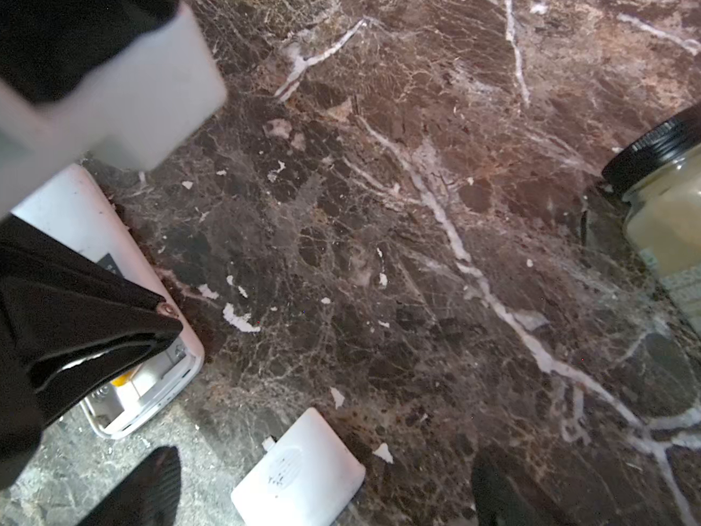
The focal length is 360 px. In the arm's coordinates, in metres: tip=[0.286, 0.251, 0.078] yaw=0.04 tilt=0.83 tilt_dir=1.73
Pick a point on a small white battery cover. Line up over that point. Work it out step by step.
Small white battery cover: at (297, 489)
Where the gripper would land: (338, 444)
Offset right in the image ≈ -0.017 m
Offset up in the image ≈ -0.016 m
Image right, in the arm's axes = (cos(yaw), sin(yaw)) = (cos(0.04), sin(0.04)) = (0.999, 0.040)
Image up, in the arm's axes = (-sin(yaw), cos(yaw)) = (-0.040, 0.999)
Move = offset right × image right + offset up × image up = -0.017 × (0.999, 0.040) + (-0.016) × (-0.040, 0.999) = (-0.016, -0.017) m
New position = tip + move = (0.286, 0.251) + (-0.016, -0.017) = (0.270, 0.234) m
Length of the move = √((-0.016)² + (-0.017)²) = 0.023 m
Lined up before moving (within 0.02 m)? 0.023 ≥ 0.02, so no
